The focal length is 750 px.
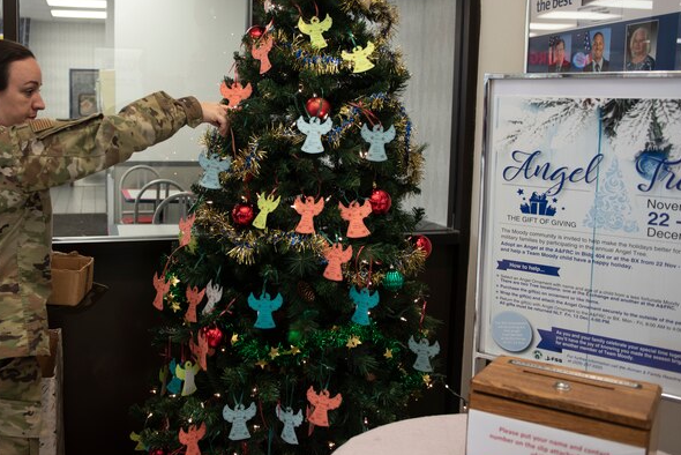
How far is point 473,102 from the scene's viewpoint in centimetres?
320

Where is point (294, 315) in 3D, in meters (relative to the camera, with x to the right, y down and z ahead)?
(-0.13, 0.26, 2.19)

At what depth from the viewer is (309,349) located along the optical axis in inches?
87.2

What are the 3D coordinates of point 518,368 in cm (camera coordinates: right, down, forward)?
(31, 24, 131)

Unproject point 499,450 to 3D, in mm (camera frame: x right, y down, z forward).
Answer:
(255, 360, 1229)

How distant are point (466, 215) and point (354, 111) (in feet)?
4.10

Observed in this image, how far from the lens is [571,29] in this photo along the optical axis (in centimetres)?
256

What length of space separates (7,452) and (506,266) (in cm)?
138

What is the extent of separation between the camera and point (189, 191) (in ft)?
10.3

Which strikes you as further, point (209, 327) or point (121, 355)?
point (121, 355)

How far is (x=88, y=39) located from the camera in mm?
2918

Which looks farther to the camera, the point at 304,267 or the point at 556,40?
the point at 556,40

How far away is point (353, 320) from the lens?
7.28 feet

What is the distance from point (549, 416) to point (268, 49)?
4.49ft

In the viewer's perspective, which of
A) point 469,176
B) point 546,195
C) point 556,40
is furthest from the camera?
point 469,176

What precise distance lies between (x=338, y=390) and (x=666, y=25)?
1.42 meters

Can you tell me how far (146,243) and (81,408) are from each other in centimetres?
70

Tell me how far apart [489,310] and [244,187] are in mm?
785

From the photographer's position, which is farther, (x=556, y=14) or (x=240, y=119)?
(x=556, y=14)

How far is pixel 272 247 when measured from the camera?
2.18 metres

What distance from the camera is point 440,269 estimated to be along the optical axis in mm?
3291

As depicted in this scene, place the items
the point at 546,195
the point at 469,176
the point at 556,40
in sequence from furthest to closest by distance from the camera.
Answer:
the point at 469,176
the point at 556,40
the point at 546,195

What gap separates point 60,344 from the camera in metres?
2.58
